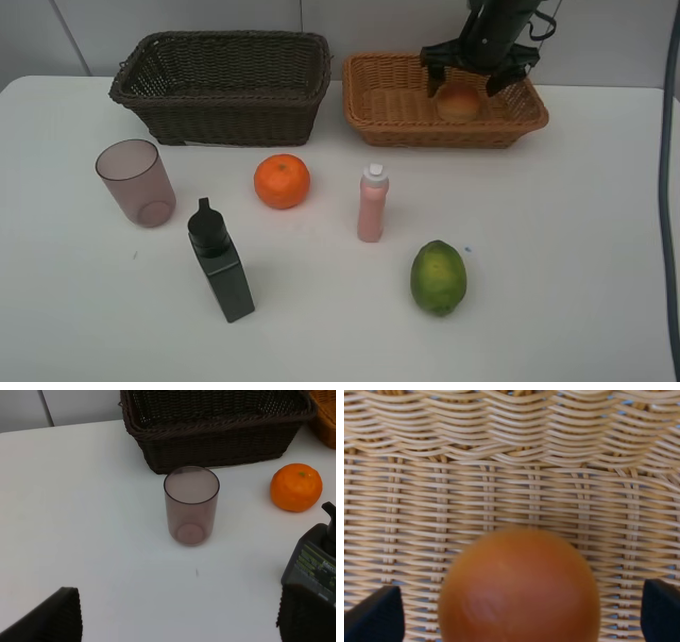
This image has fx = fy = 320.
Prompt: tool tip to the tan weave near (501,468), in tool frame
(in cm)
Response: left: 0.9, up: 3.6 and forward: 6.1

